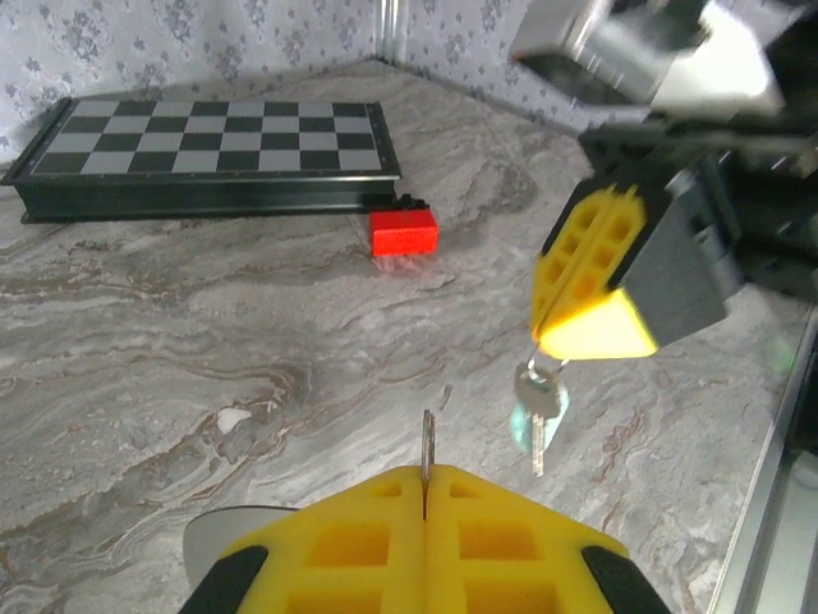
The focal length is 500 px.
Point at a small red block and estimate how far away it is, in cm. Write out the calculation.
Pixel: (399, 233)
Endpoints: (371, 234), (437, 230)
Size in the image = sqrt((437 - 371)^2 + (234 - 230)^2) = 66 px
Real size: about 6.1 cm
Depth = focal length * real size / size in the image = 500 * 6.1 / 66 = 46.2 cm
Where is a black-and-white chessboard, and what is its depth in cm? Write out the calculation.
Pixel: (106, 159)
Endpoints: (18, 159), (395, 159)
Size in the image = 395 - 18 = 377 px
Real size: about 35.1 cm
Depth = focal length * real size / size in the image = 500 * 35.1 / 377 = 46.6 cm
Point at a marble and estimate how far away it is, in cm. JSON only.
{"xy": [200, 365], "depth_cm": 36.3}
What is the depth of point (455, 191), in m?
0.563
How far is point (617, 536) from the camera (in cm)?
30.0
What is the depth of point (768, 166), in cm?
15.9
